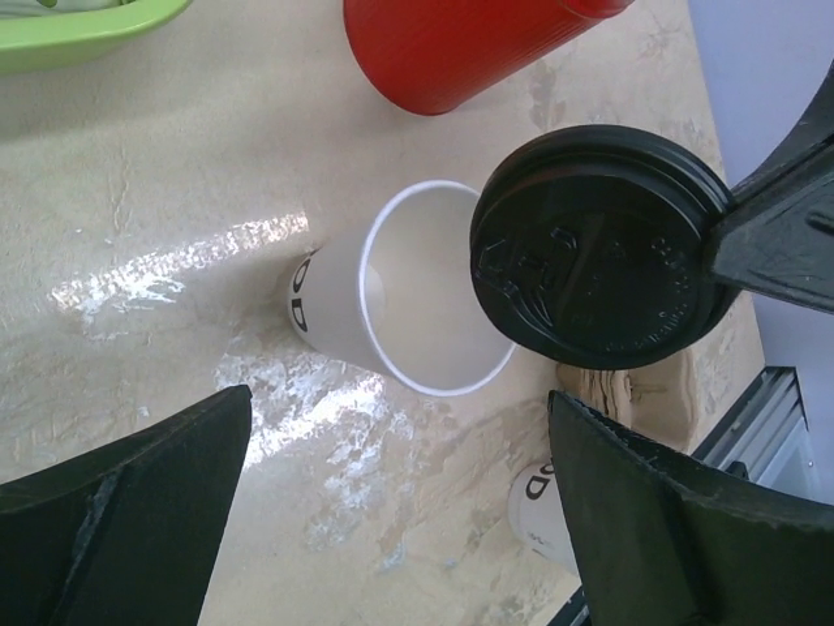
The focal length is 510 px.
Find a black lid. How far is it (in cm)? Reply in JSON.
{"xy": [592, 222], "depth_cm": 15.3}
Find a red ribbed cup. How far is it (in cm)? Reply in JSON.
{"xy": [430, 52], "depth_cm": 27.8}
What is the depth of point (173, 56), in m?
0.252
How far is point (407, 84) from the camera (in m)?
0.307
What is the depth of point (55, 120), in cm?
22.4
